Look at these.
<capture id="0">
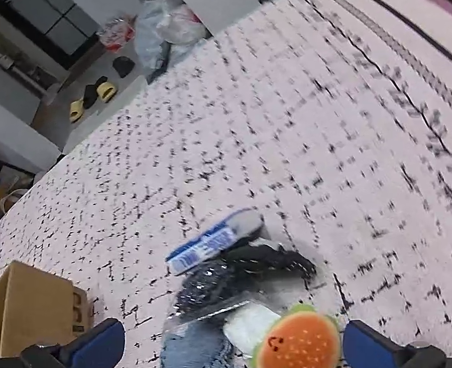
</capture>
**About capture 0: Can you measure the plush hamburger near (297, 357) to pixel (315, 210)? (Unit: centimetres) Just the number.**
12.8

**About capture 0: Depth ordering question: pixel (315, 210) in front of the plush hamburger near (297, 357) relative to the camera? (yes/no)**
no

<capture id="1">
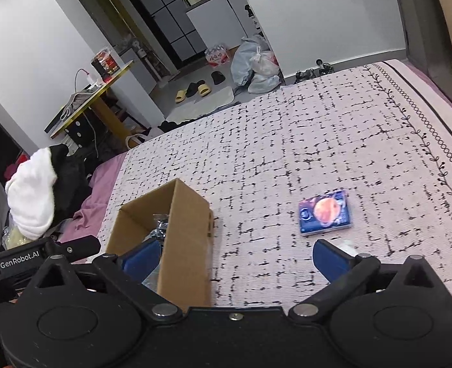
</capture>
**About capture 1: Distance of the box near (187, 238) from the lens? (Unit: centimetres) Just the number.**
31.0

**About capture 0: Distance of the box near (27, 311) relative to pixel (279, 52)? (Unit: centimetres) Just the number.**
40.3

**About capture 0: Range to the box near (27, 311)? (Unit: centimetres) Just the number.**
30.1

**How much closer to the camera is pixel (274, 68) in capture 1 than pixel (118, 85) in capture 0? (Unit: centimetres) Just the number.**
62.9

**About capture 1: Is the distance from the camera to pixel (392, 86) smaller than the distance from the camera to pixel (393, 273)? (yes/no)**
no

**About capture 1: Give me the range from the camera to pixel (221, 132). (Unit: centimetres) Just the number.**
60.0

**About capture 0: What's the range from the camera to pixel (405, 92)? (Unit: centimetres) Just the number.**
29.9

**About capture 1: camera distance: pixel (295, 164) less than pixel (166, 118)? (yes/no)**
yes

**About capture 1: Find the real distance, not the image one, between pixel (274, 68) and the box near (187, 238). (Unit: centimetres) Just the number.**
145.5

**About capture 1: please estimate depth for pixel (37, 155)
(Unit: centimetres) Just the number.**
71.5

